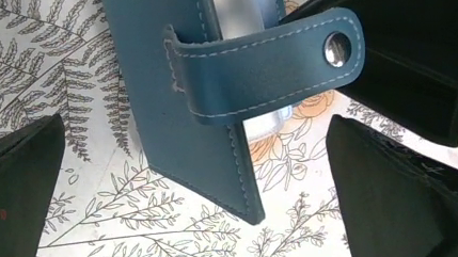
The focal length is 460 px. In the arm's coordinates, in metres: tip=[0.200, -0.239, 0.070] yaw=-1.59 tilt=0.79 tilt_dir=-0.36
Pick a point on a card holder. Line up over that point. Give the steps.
Card holder: at (207, 81)
Going straight down, the gripper lands at: (198, 128)
Gap right in the picture ≈ -0.007 m
Gap up in the picture ≈ 0.021 m
Picture right, in the arm's axes = (cos(yaw), sin(yaw)) = (cos(-1.59), sin(-1.59)) = (-0.019, -1.000)
Picture up, in the arm's axes = (-sin(yaw), cos(yaw)) = (1.000, -0.019)
Move = gap right × picture right + gap up × picture up = -0.007 × (-0.019, -1.000) + 0.021 × (1.000, -0.019) = (0.021, 0.007) m
Target = tip + move = (0.200, -0.239) + (0.021, 0.007) = (0.221, -0.232) m
Distance to move = √(0.021² + 0.007²) = 0.022 m
Lined up to begin with (within 0.02 m)? 0.022 ≥ 0.02, so no
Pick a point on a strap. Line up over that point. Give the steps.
Strap: at (241, 77)
Going straight down, the gripper lands at: (198, 128)
Gap right in the picture ≈ 0.001 m
Gap up in the picture ≈ 0.022 m
Picture right, in the arm's axes = (cos(yaw), sin(yaw)) = (cos(-1.59), sin(-1.59)) = (-0.019, -1.000)
Picture up, in the arm's axes = (-sin(yaw), cos(yaw)) = (1.000, -0.019)
Move = gap right × picture right + gap up × picture up = 0.001 × (-0.019, -1.000) + 0.022 × (1.000, -0.019) = (0.022, -0.001) m
Target = tip + move = (0.200, -0.239) + (0.022, -0.001) = (0.222, -0.240) m
Distance to move = √(0.022² + (-0.001)²) = 0.022 m
Lined up to begin with (within 0.02 m)? 0.022 ≥ 0.02, so no
